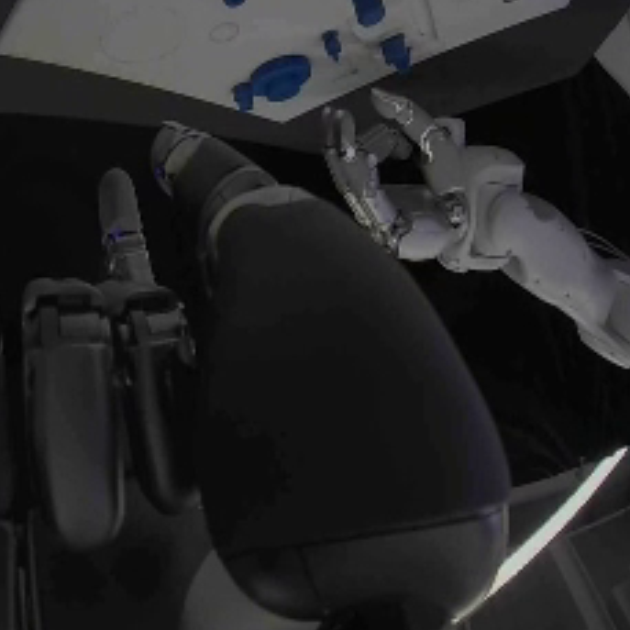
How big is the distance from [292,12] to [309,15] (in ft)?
0.056

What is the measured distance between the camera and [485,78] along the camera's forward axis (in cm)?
55.4

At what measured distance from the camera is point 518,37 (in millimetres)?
401

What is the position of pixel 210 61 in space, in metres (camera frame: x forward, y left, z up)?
(0.264, 0.080, 0.167)

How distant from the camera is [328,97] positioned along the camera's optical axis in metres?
0.443

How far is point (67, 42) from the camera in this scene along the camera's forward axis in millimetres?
167

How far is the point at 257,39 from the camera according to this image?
0.255 metres

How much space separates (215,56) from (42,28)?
0.142 metres

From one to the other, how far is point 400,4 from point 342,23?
0.051 meters

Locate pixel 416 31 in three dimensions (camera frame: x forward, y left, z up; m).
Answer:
(0.315, -0.110, 0.211)

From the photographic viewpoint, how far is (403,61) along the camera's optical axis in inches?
12.70

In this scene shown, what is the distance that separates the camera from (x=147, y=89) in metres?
0.279

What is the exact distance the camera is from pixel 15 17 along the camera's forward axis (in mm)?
125

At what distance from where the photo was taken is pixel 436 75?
0.487 m

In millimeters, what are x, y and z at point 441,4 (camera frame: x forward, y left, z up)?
(268, -121, 204)
